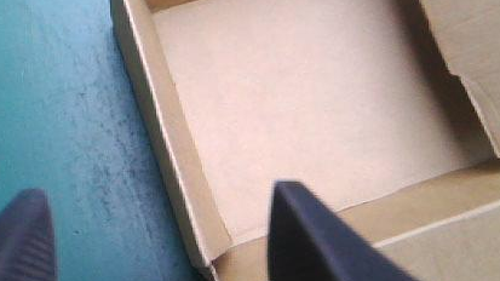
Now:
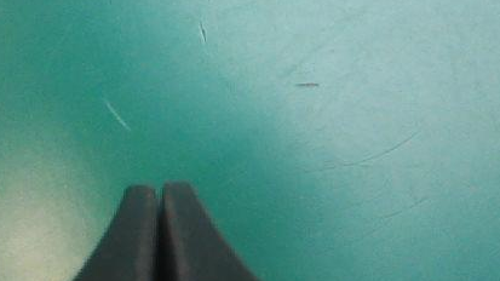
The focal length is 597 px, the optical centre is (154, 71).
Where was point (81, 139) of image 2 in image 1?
out of view
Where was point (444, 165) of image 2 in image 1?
out of view
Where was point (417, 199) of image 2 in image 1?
out of view
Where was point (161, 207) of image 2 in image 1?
on the gripper
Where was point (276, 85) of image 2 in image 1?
out of view
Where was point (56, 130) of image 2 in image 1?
out of view
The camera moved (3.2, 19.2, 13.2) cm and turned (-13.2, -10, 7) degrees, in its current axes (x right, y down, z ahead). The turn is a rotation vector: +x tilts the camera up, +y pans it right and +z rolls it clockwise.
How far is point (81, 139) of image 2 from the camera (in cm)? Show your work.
In image 1: out of view, so can't triangulate
Depth ≈ 27.0 cm
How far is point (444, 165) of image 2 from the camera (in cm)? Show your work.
In image 1: out of view, so can't triangulate
Depth ≈ 24.5 cm
